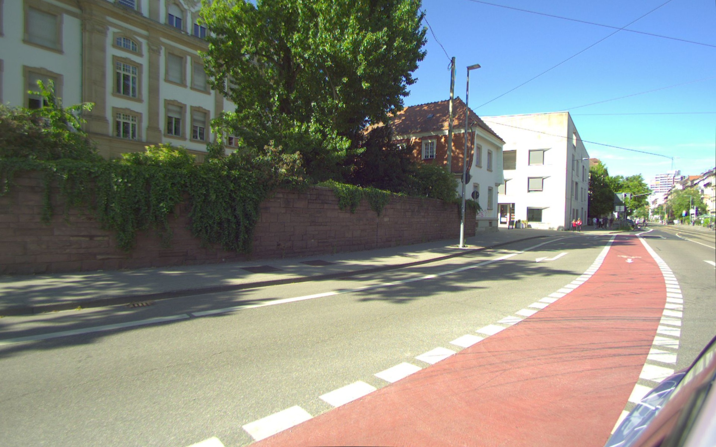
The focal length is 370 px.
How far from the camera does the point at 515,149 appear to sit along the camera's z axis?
48.1 metres

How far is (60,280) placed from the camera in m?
7.68

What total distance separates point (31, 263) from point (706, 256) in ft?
73.4

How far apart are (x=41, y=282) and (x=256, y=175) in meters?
5.70

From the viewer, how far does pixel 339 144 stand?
1572 cm

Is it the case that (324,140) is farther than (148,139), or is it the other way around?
(148,139)

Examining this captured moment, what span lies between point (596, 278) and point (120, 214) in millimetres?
12070

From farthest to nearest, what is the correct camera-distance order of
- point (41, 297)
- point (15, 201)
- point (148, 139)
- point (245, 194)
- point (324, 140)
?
point (148, 139) → point (324, 140) → point (245, 194) → point (15, 201) → point (41, 297)

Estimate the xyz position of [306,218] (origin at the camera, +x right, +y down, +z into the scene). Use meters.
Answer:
(-1.61, -0.03, 12.81)

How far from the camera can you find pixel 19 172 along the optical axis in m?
8.08

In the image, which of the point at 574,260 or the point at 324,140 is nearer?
the point at 574,260

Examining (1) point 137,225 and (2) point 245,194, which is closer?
(1) point 137,225

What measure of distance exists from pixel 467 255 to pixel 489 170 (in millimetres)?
18486

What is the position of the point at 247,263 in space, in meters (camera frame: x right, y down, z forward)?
(-2.98, 1.22, 10.49)

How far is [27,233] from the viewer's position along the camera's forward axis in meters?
8.22

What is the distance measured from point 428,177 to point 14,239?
18196 mm

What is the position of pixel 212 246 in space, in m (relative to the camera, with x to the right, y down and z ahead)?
(-4.03, 0.73, 10.55)

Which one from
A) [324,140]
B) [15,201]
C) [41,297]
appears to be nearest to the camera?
[41,297]

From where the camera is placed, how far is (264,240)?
11.7 m

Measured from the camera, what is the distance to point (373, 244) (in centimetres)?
1589

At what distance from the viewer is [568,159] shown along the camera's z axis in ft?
143

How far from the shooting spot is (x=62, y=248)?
28.1ft

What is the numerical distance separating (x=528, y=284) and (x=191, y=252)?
344 inches
